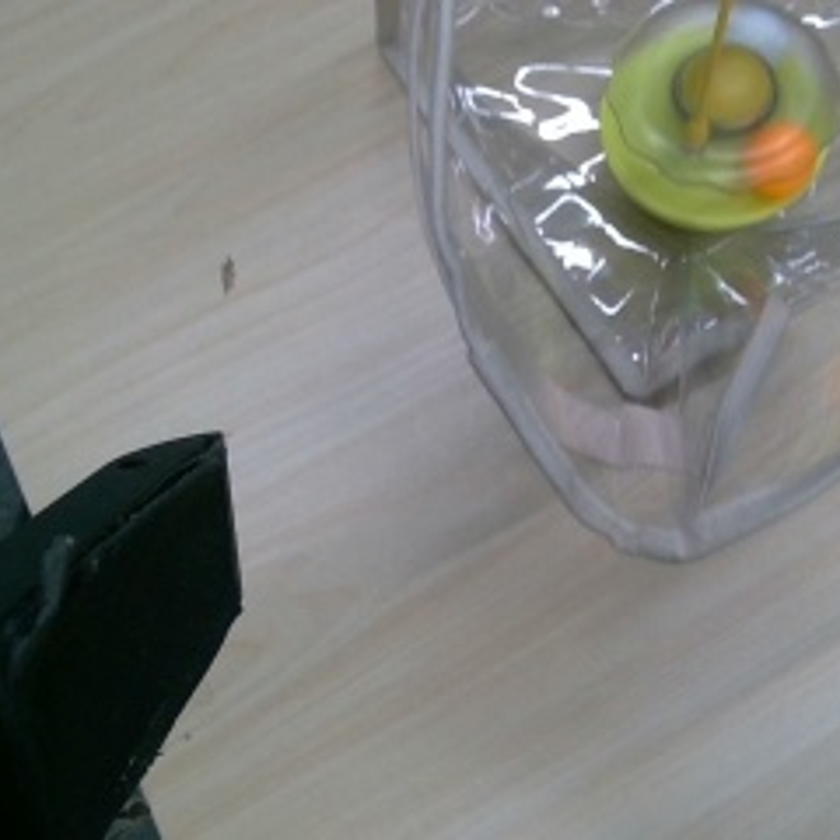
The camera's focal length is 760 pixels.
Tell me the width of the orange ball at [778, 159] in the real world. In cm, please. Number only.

2.6

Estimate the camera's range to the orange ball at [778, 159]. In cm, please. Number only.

27.0

